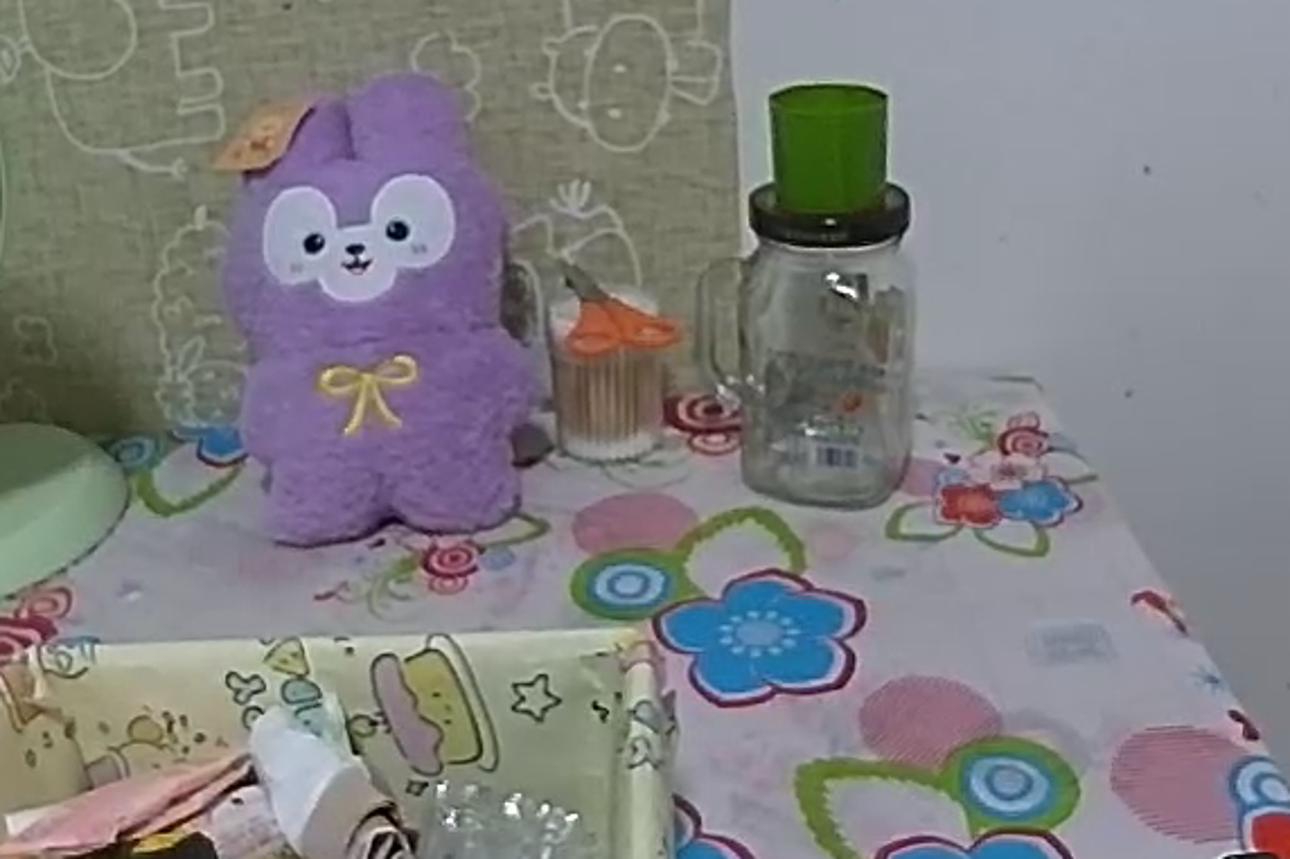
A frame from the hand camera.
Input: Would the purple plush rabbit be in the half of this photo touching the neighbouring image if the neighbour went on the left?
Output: yes
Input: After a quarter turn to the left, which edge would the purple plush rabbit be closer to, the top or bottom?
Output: bottom
